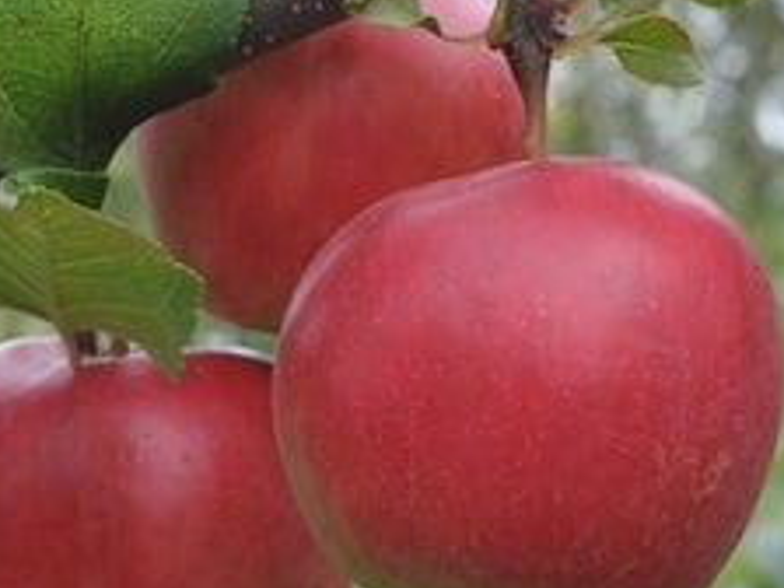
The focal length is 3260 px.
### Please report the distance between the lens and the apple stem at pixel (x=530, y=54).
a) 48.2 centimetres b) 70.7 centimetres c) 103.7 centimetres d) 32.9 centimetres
a)

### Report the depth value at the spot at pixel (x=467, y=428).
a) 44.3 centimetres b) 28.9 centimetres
a)

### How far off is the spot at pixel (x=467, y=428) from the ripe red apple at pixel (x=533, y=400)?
1.0 centimetres

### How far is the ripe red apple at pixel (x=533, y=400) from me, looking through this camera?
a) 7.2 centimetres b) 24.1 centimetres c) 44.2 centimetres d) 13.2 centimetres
c)

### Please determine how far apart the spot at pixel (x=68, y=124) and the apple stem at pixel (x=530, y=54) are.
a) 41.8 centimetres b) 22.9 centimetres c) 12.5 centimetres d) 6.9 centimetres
d)

